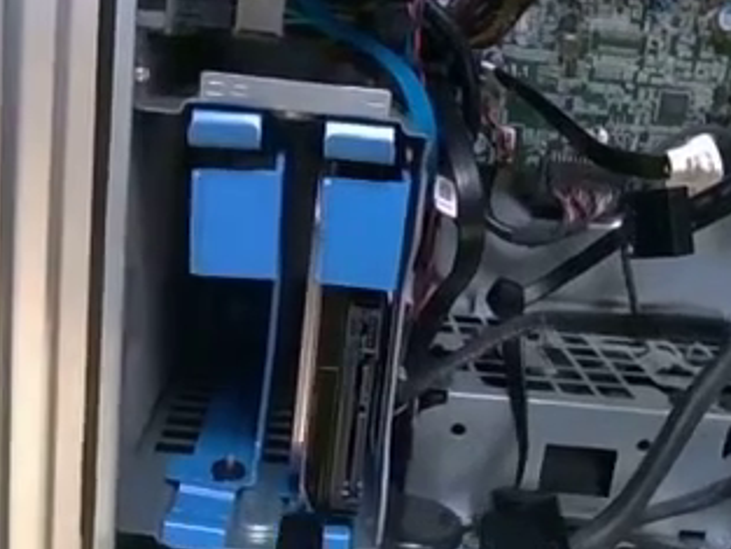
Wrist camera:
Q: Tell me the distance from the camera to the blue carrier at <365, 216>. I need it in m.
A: 0.219 metres
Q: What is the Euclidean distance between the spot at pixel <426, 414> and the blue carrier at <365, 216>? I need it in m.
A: 0.097 metres
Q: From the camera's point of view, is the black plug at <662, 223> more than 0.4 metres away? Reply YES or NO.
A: NO
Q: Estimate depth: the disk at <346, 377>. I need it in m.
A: 0.235 metres
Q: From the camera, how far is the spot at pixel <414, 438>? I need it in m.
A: 0.296 metres
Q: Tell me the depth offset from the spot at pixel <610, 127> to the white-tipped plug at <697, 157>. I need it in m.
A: -0.119 metres
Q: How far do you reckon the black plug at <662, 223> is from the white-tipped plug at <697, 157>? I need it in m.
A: 0.057 metres
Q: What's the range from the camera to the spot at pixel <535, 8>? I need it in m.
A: 0.339 metres
